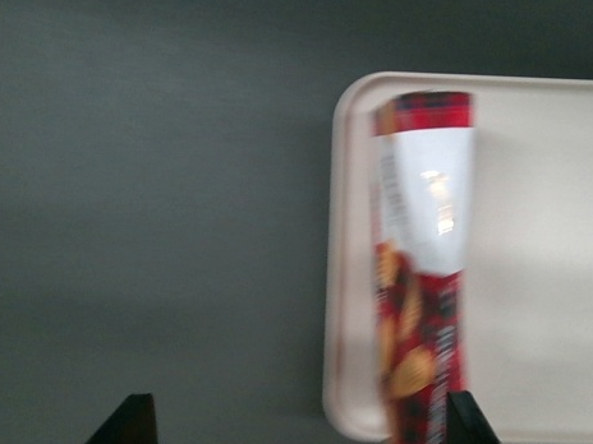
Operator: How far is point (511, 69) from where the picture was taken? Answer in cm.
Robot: Close to 33.3 centimetres.
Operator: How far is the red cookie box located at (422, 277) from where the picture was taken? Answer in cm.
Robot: Close to 27.7 centimetres.
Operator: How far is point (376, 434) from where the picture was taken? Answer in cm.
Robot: Close to 36.4 centimetres.
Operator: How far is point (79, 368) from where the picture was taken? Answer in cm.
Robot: Close to 37.9 centimetres.
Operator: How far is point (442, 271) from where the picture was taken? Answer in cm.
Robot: Close to 27.4 centimetres.
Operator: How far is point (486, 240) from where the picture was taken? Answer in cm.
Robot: Close to 34.4 centimetres.
